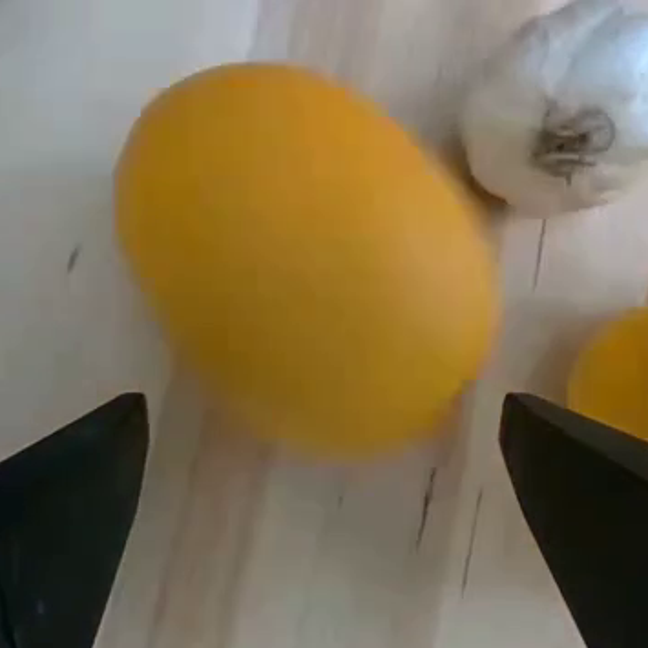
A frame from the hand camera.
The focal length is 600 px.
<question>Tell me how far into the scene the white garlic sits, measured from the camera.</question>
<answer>about 12.3 centimetres</answer>
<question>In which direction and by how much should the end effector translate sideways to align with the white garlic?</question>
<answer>5.2 centimetres to the right</answer>
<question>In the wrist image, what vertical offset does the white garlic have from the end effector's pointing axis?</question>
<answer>5.7 centimetres up</answer>
